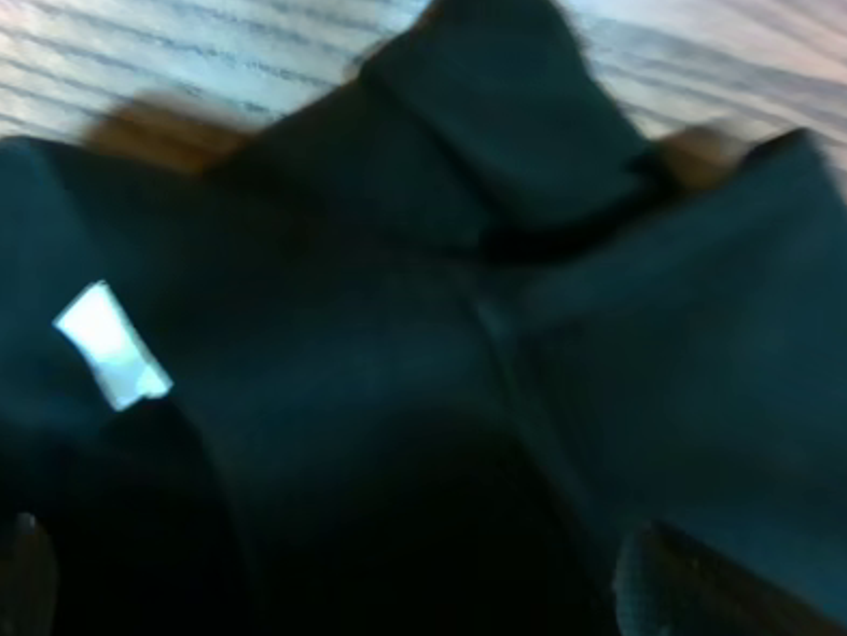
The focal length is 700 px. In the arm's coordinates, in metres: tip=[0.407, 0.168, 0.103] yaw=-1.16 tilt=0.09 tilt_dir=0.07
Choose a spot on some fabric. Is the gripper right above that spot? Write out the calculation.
Fabric: at (509, 352)
Where the gripper would land: (328, 407)
Gap right in the picture ≈ 0.036 m
Gap up in the picture ≈ 0.007 m
Picture right, in the arm's axes = (cos(yaw), sin(yaw)) = (cos(-1.16), sin(-1.16)) = (0.399, -0.917)
Picture up, in the arm's axes = (-sin(yaw), cos(yaw)) = (0.917, 0.399)
Move = gap right × picture right + gap up × picture up = 0.036 × (0.399, -0.917) + 0.007 × (0.917, 0.399) = (0.021, -0.030) m
Target = tip + move = (0.407, 0.168) + (0.021, -0.030) = (0.428, 0.138) m
Distance to move = √(0.021² + (-0.030)²) = 0.037 m
Lined up (within 0.02 m)? 0.037 ≥ 0.02, so no
